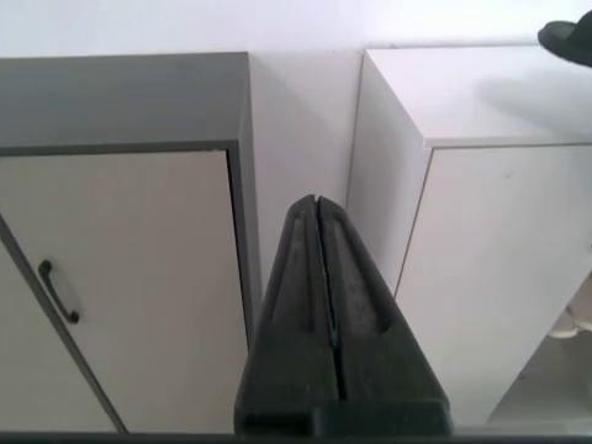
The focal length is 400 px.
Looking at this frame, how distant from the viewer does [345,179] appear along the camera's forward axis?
713 millimetres

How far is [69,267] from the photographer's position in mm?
445

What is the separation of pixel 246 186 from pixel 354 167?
27.4 centimetres

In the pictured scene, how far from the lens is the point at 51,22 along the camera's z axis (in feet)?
1.71

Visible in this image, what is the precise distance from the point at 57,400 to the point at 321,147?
589 mm

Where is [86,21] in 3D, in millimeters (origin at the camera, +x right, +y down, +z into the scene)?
(-276, -264, 523)

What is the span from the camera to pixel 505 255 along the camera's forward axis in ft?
1.57

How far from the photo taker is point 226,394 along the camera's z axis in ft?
2.10

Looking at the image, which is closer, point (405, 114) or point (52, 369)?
point (405, 114)

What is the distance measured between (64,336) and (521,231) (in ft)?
1.91

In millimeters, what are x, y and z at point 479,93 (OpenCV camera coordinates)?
(202, -143, 453)

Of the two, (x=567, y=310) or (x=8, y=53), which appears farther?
(x=567, y=310)

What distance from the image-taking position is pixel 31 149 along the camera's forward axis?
356mm

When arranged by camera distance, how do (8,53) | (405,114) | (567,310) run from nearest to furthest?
1. (405,114)
2. (8,53)
3. (567,310)

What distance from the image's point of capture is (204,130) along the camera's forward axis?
378 mm

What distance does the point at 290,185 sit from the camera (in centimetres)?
71.7

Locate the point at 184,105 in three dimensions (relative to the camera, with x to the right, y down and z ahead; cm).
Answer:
(-11.8, -12.2, 42.2)

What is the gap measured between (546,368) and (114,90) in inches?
37.57

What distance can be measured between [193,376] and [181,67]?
0.44 metres

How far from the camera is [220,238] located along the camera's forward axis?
1.423 feet

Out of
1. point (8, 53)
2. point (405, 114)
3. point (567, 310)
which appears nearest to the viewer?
point (405, 114)

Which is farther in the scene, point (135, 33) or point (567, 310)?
point (567, 310)

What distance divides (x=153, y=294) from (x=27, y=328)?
0.18 meters
